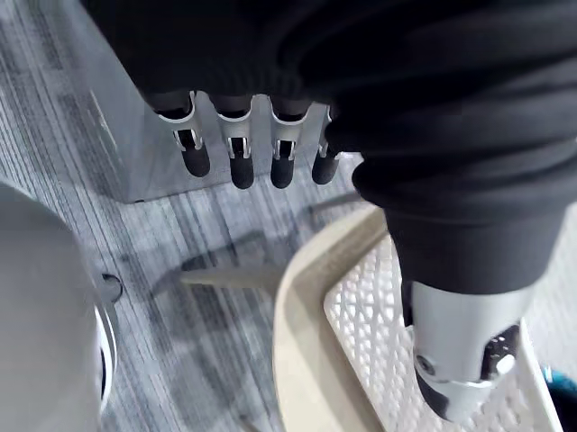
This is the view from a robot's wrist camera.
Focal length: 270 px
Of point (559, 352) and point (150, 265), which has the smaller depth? point (559, 352)
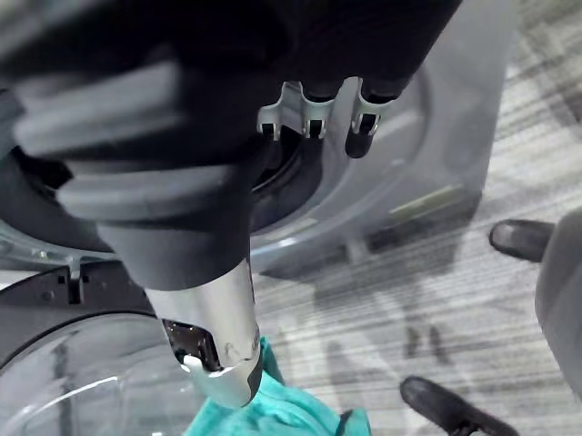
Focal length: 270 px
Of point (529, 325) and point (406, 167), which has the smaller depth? point (406, 167)
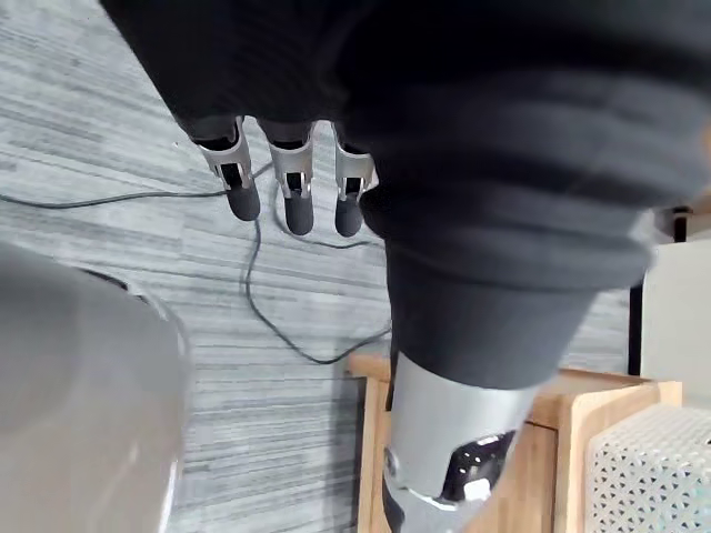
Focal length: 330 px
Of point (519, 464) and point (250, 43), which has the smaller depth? point (250, 43)
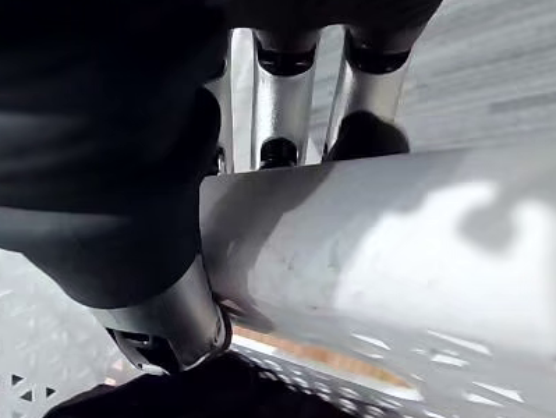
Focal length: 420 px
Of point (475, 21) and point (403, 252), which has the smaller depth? point (403, 252)
